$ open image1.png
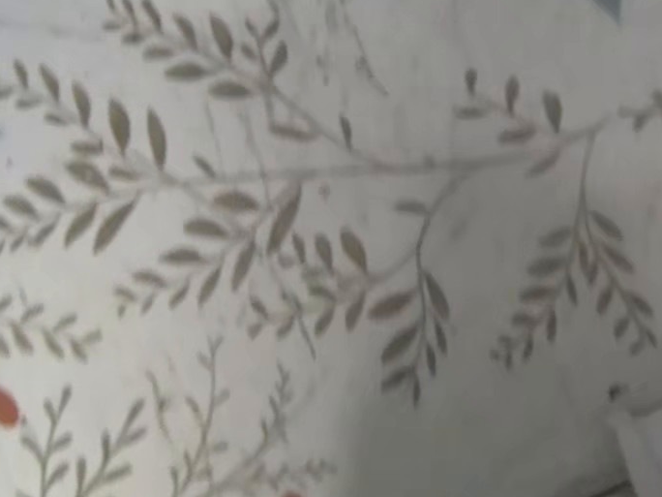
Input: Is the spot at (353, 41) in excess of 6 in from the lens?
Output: no
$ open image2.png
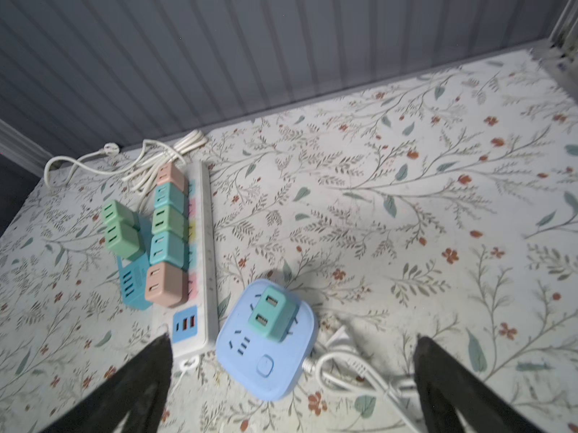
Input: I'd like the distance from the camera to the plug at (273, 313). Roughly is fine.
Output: 9 in
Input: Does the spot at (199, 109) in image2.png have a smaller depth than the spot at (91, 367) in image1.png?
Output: no
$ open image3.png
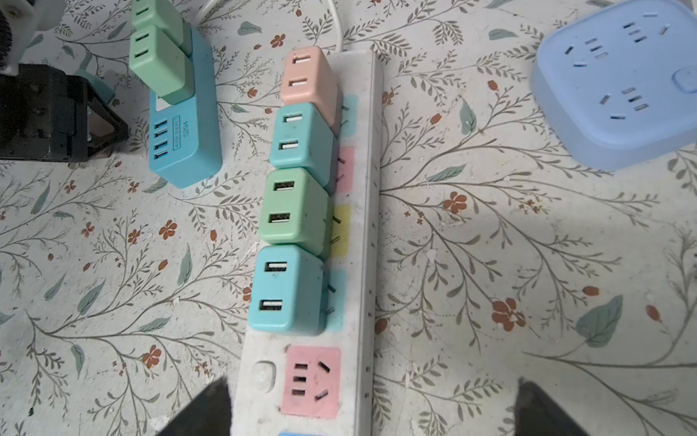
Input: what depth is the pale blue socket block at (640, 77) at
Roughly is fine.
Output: 8 in
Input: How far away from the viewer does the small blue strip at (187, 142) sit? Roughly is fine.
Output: 12 in
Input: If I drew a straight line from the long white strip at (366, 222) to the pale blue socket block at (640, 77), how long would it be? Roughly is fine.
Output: 7 in
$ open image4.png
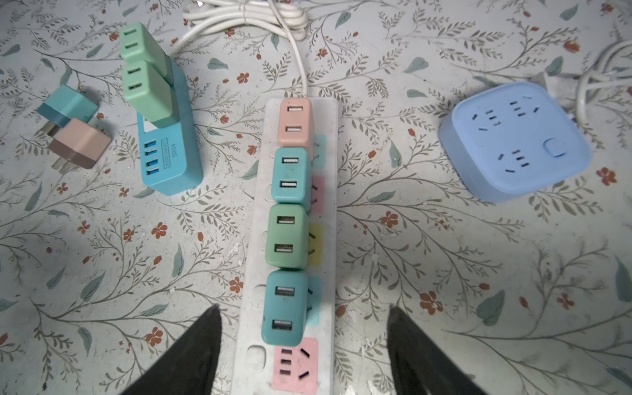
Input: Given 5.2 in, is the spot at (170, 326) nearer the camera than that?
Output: no
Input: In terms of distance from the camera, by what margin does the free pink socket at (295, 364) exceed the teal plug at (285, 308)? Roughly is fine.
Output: 1 in
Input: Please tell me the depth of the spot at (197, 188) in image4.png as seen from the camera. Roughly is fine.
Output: 10 in
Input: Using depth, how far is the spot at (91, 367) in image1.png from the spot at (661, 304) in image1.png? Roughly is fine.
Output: 4 in
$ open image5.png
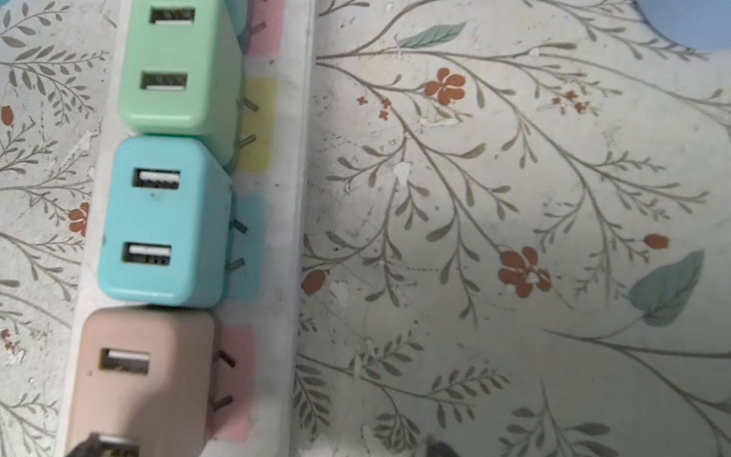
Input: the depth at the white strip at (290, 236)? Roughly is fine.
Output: 6 in
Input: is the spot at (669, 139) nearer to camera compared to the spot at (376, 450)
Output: no
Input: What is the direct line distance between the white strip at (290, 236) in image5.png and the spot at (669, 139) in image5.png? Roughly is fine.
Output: 6 in
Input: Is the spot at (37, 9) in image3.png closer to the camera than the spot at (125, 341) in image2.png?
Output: yes
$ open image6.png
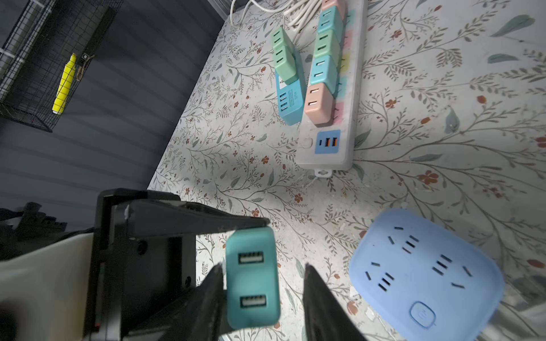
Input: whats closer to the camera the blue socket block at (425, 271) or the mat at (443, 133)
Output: the blue socket block
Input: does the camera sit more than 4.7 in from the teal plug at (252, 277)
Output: no
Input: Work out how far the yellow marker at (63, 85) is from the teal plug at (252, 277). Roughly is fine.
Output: 22 in
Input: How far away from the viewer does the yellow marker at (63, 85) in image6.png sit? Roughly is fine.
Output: 16 in
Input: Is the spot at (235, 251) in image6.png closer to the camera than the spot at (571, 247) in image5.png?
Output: yes
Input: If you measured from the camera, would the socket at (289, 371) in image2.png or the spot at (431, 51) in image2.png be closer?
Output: the socket at (289, 371) in image2.png
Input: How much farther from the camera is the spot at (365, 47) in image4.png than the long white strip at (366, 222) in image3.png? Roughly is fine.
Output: 2 in
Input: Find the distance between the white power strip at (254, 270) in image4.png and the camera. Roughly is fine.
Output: 8 in
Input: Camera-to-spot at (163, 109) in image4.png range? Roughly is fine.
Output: 9 in
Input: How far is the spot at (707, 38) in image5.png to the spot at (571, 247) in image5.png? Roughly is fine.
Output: 3 in
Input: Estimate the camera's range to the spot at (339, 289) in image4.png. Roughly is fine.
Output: 8 in
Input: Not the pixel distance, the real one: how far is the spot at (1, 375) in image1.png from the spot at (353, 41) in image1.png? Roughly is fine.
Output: 4 in
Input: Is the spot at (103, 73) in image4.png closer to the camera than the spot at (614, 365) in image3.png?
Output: no
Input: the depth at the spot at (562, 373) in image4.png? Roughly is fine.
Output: 7 in
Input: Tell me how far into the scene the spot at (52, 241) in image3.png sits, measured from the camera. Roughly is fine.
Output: 14 in
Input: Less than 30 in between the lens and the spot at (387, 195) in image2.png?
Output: yes
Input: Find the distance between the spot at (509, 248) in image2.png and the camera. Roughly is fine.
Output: 10 in
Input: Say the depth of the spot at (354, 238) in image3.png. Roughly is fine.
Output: 9 in
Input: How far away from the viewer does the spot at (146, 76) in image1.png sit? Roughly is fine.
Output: 5 in
